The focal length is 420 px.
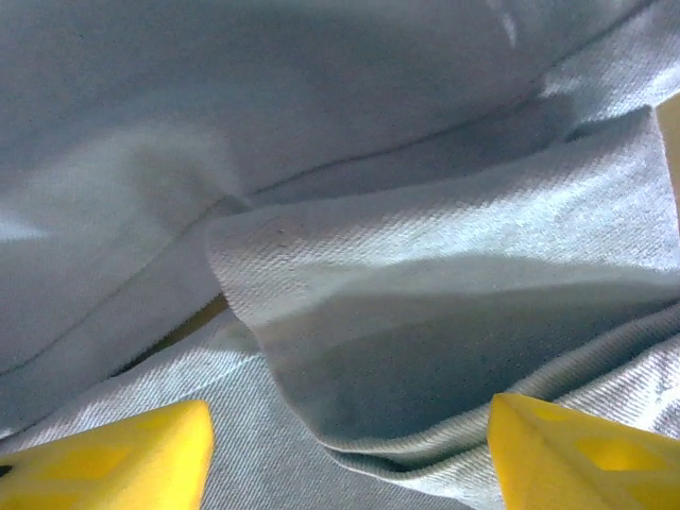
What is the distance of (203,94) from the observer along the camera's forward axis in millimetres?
124

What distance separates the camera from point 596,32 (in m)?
0.117

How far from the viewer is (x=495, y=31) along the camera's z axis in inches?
4.62

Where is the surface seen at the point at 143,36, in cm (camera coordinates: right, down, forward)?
(-5.8, -6.4, 12.0)

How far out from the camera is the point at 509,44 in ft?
0.388

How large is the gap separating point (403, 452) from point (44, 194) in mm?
140

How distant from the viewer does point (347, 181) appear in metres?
0.129

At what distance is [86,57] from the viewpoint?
4.81 inches

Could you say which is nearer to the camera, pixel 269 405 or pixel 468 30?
pixel 468 30

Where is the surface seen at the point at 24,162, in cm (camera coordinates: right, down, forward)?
(-10.1, -3.0, 13.0)

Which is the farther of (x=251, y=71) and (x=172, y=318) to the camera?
(x=172, y=318)

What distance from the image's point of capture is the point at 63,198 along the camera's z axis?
5.23 inches

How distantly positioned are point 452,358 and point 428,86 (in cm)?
8.5

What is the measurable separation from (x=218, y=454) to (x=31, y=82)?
0.457ft

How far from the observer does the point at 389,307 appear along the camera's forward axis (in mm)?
131

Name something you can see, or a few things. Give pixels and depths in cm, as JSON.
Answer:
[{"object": "trousers", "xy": [425, 319], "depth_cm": 13.3}]
